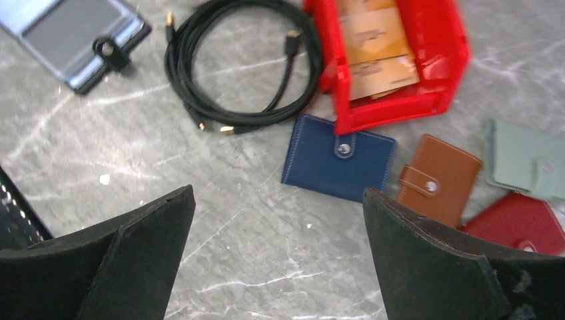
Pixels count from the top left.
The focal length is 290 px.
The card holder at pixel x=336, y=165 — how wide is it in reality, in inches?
2.5 inches.
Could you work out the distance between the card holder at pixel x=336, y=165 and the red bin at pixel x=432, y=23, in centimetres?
16.6 centimetres.
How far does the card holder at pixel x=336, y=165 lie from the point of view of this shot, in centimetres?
29.5 centimetres.
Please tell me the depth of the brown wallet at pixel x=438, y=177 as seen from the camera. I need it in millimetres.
305 millimetres.
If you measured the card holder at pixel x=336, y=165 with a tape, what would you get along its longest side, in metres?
0.105 metres.
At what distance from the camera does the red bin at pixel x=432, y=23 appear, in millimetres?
278 millimetres.
